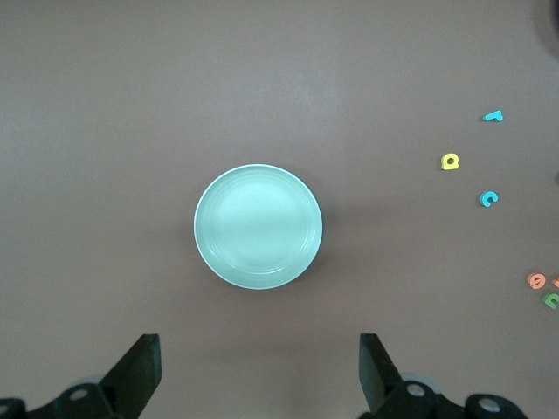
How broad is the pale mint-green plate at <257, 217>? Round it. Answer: 8 inches.
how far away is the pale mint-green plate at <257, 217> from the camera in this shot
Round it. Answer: 21 inches.
